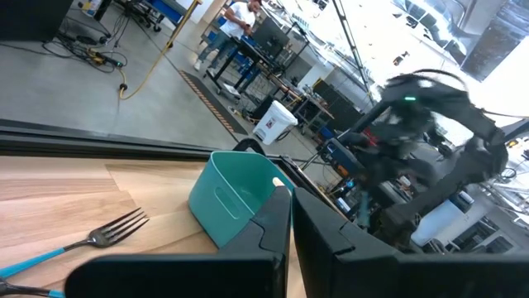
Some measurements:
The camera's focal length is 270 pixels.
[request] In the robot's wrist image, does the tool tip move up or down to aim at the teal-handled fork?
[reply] The gripper should go down.
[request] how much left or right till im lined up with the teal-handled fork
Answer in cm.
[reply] Best guess: 16.2 centimeters left.
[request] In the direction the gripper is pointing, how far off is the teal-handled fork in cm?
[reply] 11.8 centimeters ahead.
